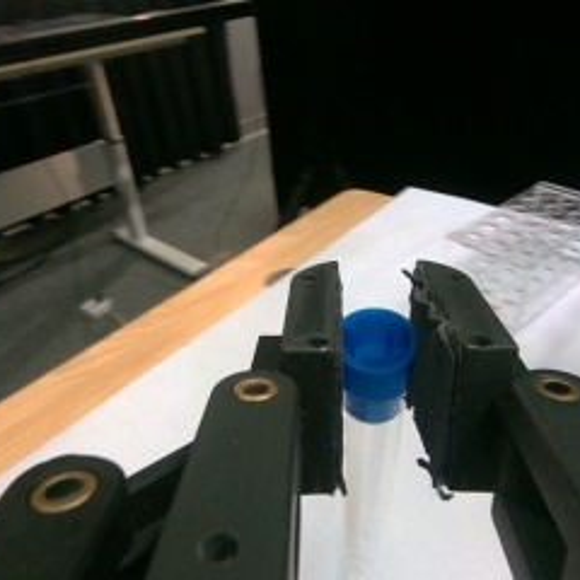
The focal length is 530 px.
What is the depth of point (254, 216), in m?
2.105
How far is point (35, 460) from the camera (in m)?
0.370
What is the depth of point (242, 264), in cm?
61.6
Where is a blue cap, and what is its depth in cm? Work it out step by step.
Location: (378, 329)
Endpoints: (379, 310), (379, 421)
Apparent span = 421 − 310 = 111 px
True span ≈ 2.1 cm
Distance from the camera = focal length × true span / apparent span = 530 × 2.1 / 111 = 10.0 cm
